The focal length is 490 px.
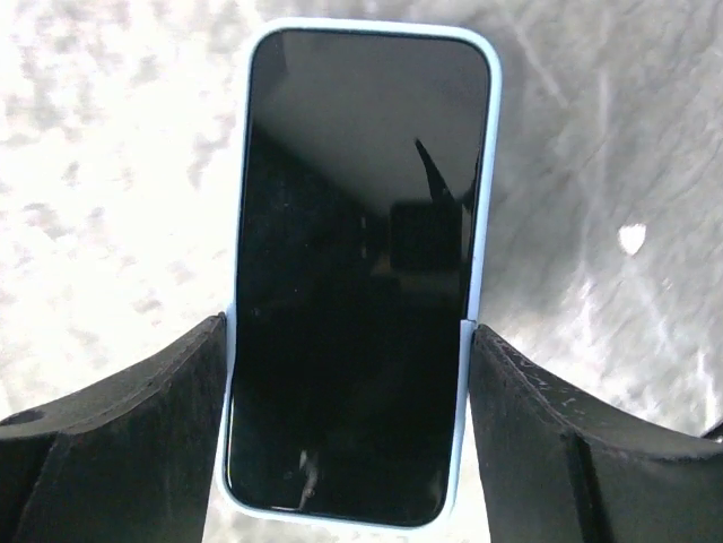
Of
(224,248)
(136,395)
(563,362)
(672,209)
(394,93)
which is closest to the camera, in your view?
(136,395)

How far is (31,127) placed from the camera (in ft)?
0.728

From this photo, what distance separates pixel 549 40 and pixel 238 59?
111mm

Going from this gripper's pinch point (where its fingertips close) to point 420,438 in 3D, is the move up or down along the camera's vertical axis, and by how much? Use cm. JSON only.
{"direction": "down", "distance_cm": 3.0}

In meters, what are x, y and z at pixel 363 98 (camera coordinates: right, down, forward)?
(0.001, -0.047, 0.134)

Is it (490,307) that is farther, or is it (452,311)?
(490,307)

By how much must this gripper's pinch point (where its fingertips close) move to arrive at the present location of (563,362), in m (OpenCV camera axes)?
(0.079, 0.016, 0.034)

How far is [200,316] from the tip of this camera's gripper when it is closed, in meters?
0.106

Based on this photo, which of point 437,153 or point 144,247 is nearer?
point 437,153

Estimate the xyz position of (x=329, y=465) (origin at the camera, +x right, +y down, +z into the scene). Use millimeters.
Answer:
(-9, 57, 144)

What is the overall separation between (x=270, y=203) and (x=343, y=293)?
33mm

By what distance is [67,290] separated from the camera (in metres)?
0.246

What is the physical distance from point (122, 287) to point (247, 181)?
0.422 feet

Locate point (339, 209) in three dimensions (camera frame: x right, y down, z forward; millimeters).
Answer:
(-6, -17, 139)

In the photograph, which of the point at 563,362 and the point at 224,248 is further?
the point at 224,248

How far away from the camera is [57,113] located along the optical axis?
0.216 metres

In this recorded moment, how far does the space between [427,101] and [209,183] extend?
0.109 m

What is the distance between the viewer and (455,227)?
0.136 m

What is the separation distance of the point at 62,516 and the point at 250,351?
0.256ft

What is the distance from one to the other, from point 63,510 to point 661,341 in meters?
0.181

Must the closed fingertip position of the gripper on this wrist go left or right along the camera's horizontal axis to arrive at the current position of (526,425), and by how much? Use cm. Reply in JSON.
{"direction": "right", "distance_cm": 3.4}

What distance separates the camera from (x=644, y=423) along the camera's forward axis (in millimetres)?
75

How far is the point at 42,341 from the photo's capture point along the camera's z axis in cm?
26.2

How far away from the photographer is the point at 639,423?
7.7 centimetres

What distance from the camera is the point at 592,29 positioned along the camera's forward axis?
0.488ft

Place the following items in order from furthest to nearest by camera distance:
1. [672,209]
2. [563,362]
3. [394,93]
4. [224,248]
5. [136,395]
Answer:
1. [224,248]
2. [563,362]
3. [672,209]
4. [394,93]
5. [136,395]

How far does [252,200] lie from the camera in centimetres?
14.1
